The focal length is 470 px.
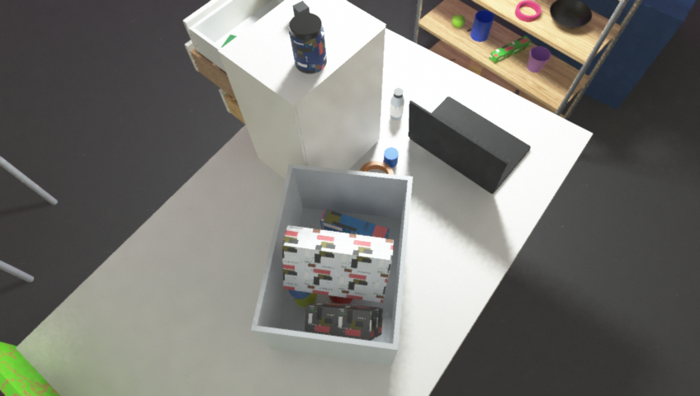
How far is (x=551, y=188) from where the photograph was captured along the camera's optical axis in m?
1.33

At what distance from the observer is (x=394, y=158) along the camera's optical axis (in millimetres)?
1335

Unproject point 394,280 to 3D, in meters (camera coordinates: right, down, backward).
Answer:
(0.117, 0.214, -1.216)

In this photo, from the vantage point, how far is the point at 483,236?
1.27m

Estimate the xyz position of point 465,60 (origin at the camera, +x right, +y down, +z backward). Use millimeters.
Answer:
(628, -749, -2545)

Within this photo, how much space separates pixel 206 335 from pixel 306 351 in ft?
0.86

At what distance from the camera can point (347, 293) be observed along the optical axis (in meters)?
1.06

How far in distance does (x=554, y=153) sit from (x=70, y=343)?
1412 millimetres

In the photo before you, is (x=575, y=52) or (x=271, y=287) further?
(x=575, y=52)

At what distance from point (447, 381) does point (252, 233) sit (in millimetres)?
1038

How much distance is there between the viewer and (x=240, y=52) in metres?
1.01

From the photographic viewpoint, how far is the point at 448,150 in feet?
4.27

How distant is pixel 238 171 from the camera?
1.39 meters

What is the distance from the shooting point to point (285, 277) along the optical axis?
1.05 meters

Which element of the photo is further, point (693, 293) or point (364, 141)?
point (693, 293)

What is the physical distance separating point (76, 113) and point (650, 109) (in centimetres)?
298.3

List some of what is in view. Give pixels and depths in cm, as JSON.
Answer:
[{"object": "bottle", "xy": [397, 104], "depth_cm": 138.5}, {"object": "box", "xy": [344, 320], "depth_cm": 103.4}, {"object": "cylinder", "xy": [390, 157], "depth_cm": 133.8}]
